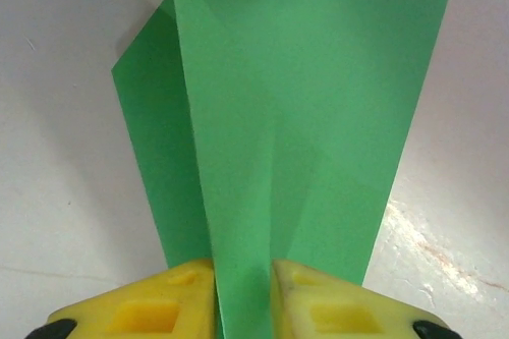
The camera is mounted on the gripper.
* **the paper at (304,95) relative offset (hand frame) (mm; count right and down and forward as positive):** (18, -27, 49)
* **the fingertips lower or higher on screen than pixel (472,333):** higher
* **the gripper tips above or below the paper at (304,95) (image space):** below
